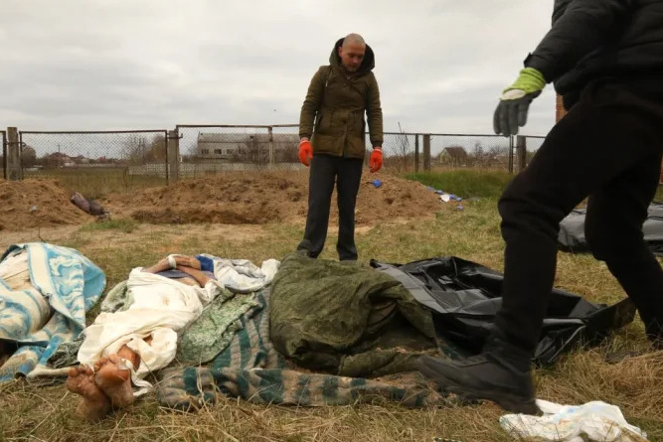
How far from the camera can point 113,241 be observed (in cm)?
609

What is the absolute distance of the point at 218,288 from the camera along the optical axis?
264 cm

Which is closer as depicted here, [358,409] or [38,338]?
[358,409]

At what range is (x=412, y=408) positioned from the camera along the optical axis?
164cm

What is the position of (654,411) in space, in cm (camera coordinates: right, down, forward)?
(102, 60, 160)

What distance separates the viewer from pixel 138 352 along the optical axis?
5.88 ft

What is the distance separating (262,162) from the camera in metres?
13.0

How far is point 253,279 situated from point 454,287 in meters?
1.19

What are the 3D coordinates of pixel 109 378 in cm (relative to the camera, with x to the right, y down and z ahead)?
(-67, 47, 145)

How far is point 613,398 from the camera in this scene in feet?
5.56

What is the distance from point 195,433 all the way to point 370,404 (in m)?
0.61

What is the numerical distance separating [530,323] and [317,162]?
2.62 metres

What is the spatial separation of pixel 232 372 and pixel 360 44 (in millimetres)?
2917

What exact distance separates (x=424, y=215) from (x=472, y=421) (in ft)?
25.1

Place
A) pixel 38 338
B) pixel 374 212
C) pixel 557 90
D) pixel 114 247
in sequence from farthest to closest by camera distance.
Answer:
1. pixel 374 212
2. pixel 114 247
3. pixel 38 338
4. pixel 557 90

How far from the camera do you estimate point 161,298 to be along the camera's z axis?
227cm

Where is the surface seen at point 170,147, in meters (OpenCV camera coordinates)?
(-4.19, -1.92, 12.08)

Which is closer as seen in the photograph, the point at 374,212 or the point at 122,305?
the point at 122,305

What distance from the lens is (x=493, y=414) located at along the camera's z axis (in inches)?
61.2

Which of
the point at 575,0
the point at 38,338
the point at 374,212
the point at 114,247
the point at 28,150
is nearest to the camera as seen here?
the point at 575,0

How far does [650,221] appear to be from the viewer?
4425mm

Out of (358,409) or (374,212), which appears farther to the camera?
(374,212)

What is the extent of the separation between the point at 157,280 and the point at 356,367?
4.04ft
